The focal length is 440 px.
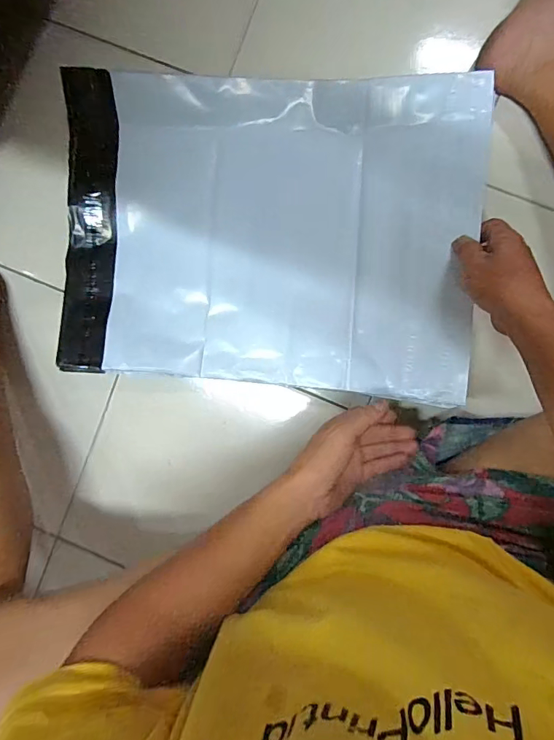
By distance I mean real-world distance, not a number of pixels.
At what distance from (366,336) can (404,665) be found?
0.301m

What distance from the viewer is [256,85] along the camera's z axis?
1.552 ft

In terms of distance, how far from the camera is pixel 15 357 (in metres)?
0.563

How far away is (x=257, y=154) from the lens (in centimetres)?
48.8

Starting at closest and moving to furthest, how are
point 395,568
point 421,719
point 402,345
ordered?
point 421,719 → point 395,568 → point 402,345

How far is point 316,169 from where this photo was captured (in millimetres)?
488

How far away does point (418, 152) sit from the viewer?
458mm

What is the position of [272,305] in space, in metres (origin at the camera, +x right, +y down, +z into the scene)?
(-0.005, -0.077, 0.512)

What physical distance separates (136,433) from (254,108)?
0.418m

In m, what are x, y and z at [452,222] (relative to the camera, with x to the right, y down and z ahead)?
(0.182, -0.154, 0.445)

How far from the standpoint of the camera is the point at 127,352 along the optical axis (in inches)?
20.51

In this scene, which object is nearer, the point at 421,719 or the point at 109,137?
the point at 421,719

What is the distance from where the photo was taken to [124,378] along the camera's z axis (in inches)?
22.59

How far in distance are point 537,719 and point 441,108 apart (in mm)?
494

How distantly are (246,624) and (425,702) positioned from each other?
0.483 ft

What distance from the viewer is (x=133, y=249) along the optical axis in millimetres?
524

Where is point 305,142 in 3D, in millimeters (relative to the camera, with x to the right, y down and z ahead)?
(33, -259, 485)

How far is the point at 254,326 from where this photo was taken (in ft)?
1.698

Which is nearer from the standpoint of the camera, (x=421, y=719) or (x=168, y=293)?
(x=421, y=719)

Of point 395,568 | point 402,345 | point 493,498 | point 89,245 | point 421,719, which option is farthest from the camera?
point 89,245

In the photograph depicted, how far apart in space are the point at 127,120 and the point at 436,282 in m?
0.389

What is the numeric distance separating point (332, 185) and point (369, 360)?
20.1 centimetres

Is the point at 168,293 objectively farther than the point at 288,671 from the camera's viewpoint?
Yes
